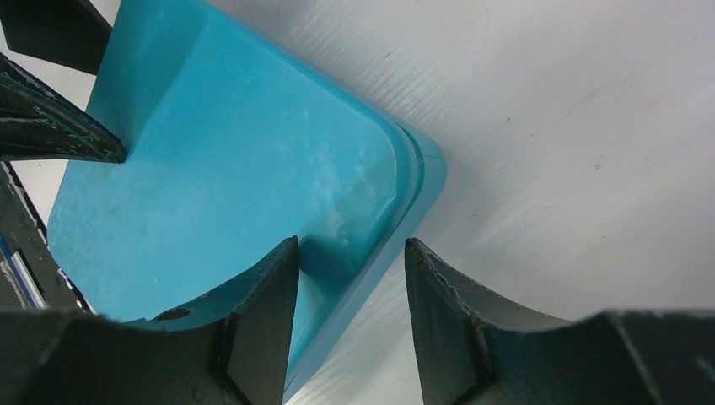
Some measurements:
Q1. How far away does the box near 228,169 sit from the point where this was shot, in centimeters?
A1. The depth of the box near 228,169 is 16.5 cm.

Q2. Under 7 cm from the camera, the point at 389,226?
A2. no

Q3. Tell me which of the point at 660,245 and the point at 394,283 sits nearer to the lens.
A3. Out of the point at 660,245 and the point at 394,283, closest to the camera is the point at 660,245.

